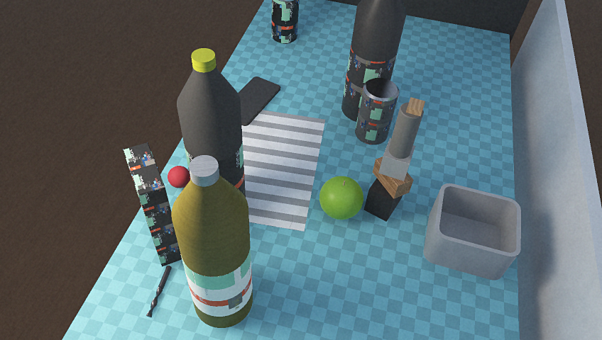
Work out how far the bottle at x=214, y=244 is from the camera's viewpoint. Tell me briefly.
21.4 in from the camera.
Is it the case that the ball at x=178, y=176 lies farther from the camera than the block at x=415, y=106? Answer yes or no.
Yes
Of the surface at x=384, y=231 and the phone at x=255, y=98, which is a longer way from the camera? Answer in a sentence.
It would be the phone at x=255, y=98.
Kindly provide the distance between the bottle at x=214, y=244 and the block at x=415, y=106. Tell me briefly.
Around 13.6 in.
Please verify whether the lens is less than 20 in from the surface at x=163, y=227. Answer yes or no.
No
